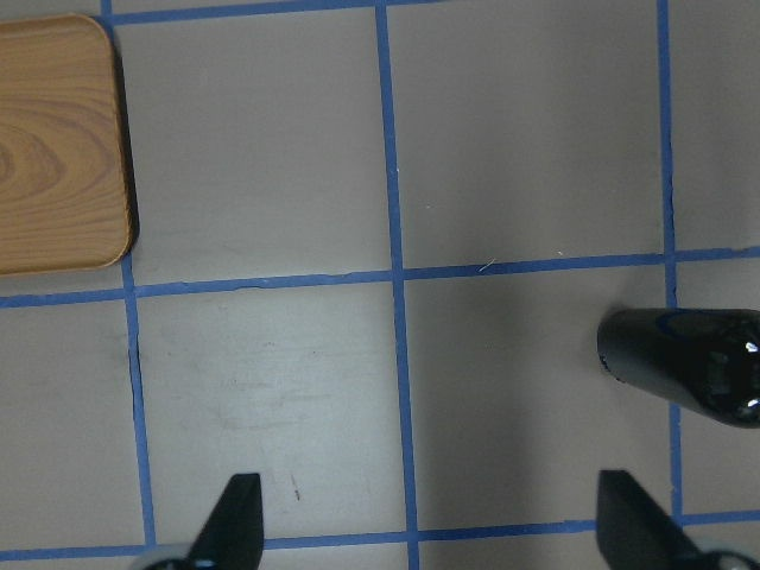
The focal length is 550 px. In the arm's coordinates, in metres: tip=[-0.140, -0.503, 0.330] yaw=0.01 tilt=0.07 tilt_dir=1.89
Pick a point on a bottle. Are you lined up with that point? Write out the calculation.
Bottle: at (689, 363)
Going straight down, the gripper lands at: (405, 335)
Gap right in the image ≈ 0.176 m
Gap up in the image ≈ -0.001 m
Image right, in the arm's axes = (cos(yaw), sin(yaw)) = (cos(0.01), sin(0.01)) = (1.000, 0.010)
Image up, in the arm's axes = (-sin(yaw), cos(yaw)) = (-0.010, 1.000)
Move = gap right · image right + gap up · image up = 0.176 · (1.000, 0.010) + (-0.001) · (-0.010, 1.000) = (0.176, 0.001) m
Target = tip + move = (-0.140, -0.503) + (0.176, 0.001) = (0.036, -0.502) m
Length of the move = √(0.176² + 0.001²) = 0.176 m
Lined up (within 0.02 m)? 0.176 ≥ 0.02, so no
